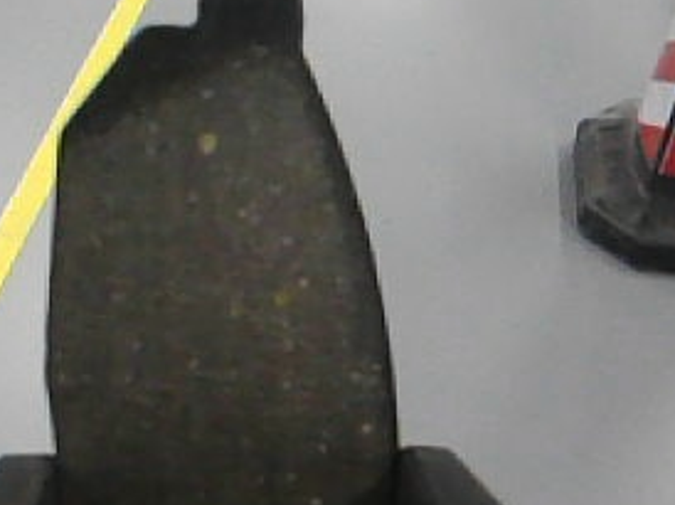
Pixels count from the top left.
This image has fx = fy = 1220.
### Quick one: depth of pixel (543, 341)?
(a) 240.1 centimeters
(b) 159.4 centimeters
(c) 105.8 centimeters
b

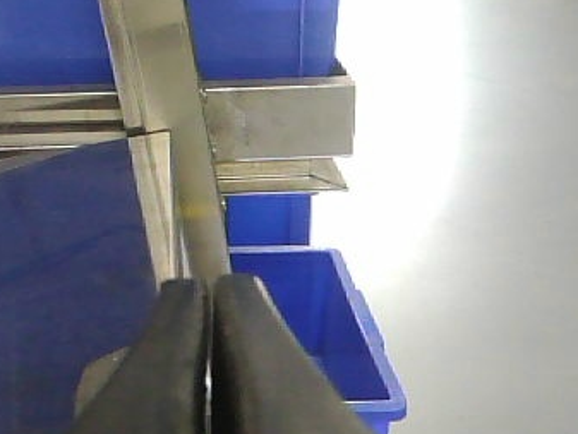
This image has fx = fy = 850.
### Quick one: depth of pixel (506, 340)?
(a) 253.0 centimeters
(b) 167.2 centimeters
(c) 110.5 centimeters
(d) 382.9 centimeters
b

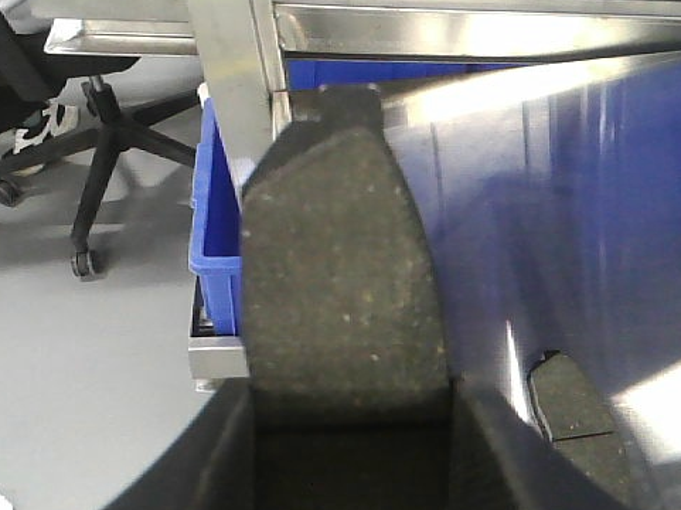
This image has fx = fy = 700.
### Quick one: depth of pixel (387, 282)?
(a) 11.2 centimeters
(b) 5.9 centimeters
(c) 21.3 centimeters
a

